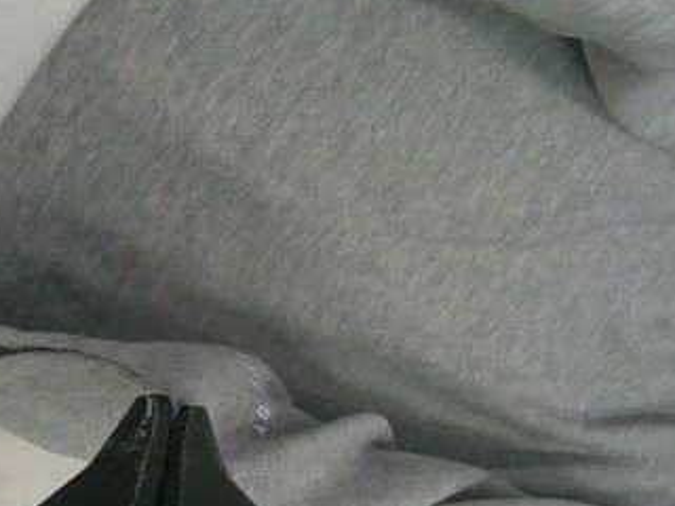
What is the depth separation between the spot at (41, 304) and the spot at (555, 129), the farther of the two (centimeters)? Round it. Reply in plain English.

Behind the spot at (41, 304), at a greater camera distance, sits the spot at (555, 129), by 7 cm.

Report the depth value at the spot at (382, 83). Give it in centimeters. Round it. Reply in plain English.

Looking through the camera, the spot at (382, 83) is about 27 cm away.

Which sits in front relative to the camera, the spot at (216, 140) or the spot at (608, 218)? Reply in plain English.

Checking the spot at (216, 140) against the spot at (608, 218), the one with less depth is the spot at (216, 140).

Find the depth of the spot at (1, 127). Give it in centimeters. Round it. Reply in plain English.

By my estimate, the spot at (1, 127) is 21 cm from the camera.

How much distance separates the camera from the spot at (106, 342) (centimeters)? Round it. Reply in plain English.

The camera's distance to the spot at (106, 342) comes out to 24 cm.

